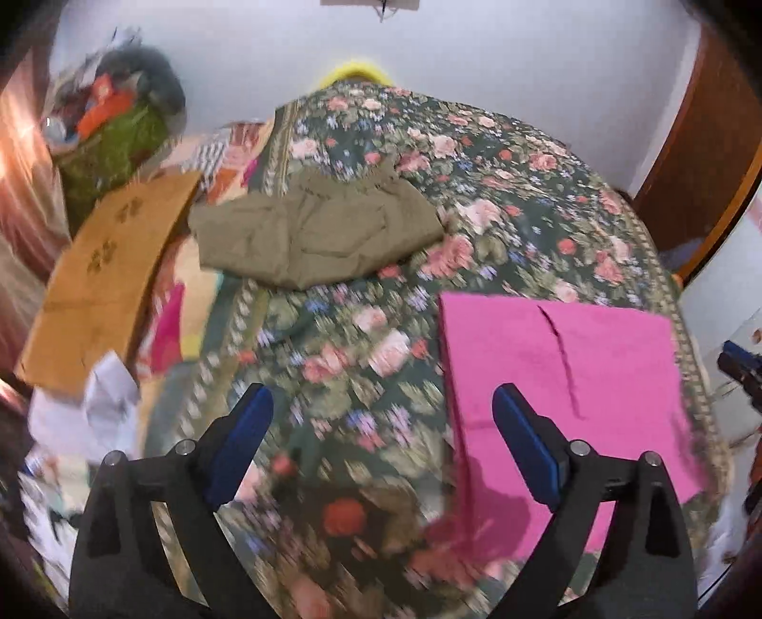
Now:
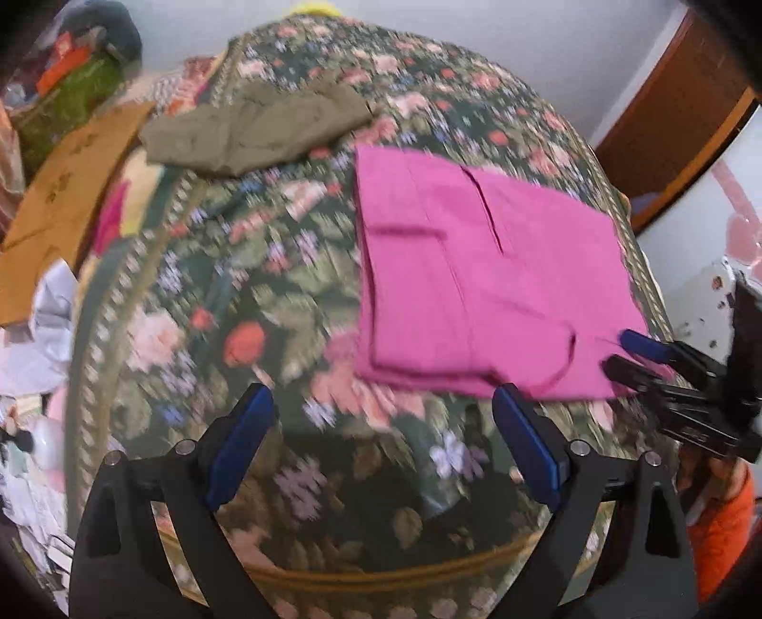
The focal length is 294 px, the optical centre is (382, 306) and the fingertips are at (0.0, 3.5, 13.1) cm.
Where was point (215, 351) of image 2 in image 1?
[311, 515]
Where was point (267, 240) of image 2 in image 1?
[351, 395]
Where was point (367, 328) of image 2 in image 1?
[463, 515]
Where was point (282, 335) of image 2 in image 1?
[383, 517]
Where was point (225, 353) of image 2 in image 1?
[325, 522]
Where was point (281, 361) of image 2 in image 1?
[383, 539]
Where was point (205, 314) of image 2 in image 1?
[289, 462]
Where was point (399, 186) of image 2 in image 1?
[488, 353]
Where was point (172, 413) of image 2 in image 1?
[256, 543]
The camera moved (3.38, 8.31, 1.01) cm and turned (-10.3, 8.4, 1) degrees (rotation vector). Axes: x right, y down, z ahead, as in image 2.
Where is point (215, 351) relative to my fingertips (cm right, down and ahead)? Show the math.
In image 1: (311, 515)
Lens distortion: too large to triangulate
Depth by eye: about 15.8 cm
Right of the camera: about -10.3 cm
Down from the camera: about 2.7 cm
Offset = (right, down, depth) - fingertips = (-10.3, 2.7, 15.8) - (0.0, 3.5, 13.1) = (-10.3, -0.8, 2.7) cm
Is that point where the fingertips would close? no
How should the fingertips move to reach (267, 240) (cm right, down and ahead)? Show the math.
In image 1: (351, 395)
Lens distortion: too large to triangulate
Depth by eye: about 22.1 cm
Right of the camera: about -9.3 cm
Down from the camera: about -5.4 cm
Offset = (right, down, depth) - fingertips = (-9.3, -5.4, 22.1) - (0.0, 3.5, 13.1) = (-9.3, -8.9, 9.0) cm
Is that point where the fingertips would close? no
